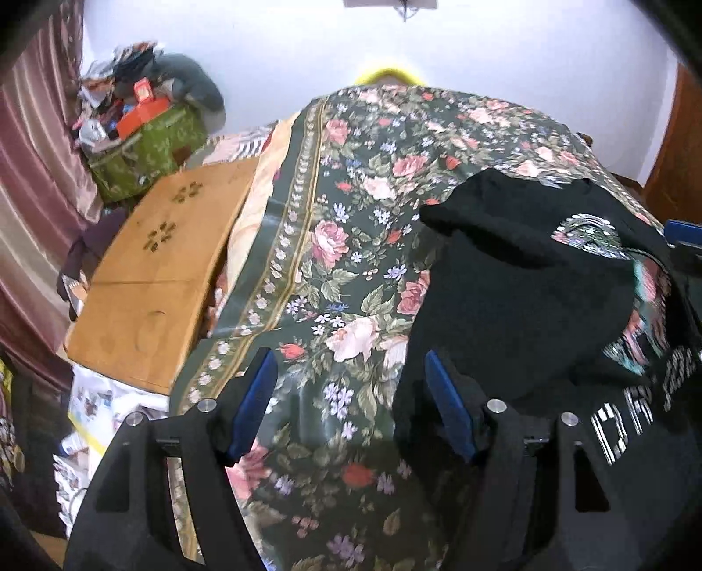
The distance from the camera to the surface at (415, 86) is 478 mm.
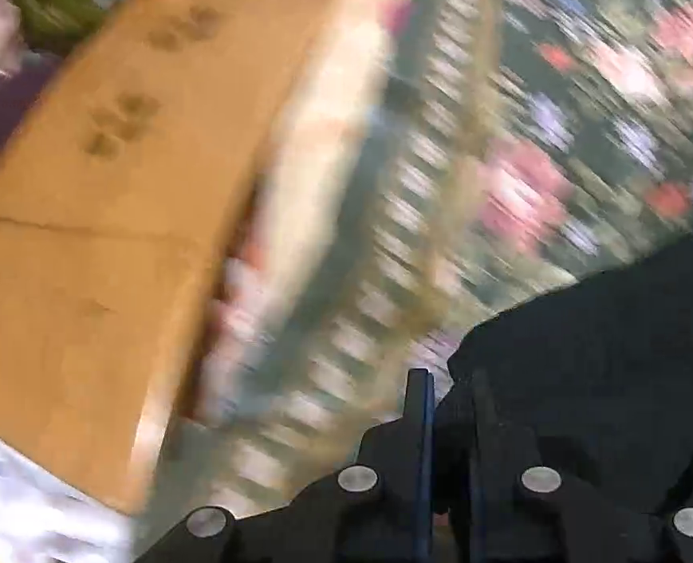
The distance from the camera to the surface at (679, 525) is 56 mm.
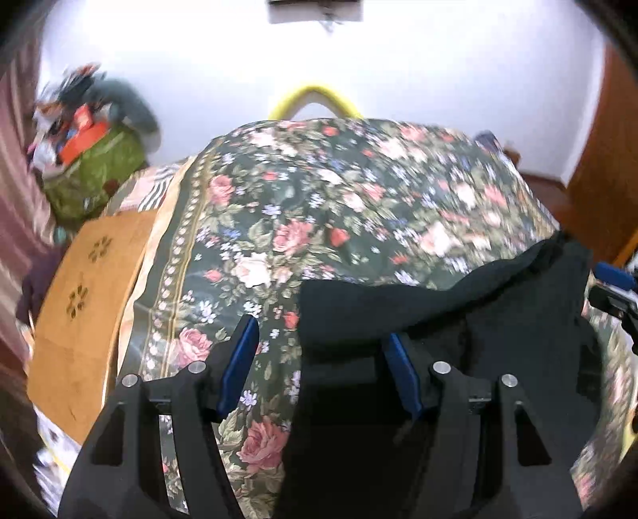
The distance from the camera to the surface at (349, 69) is 899 mm.
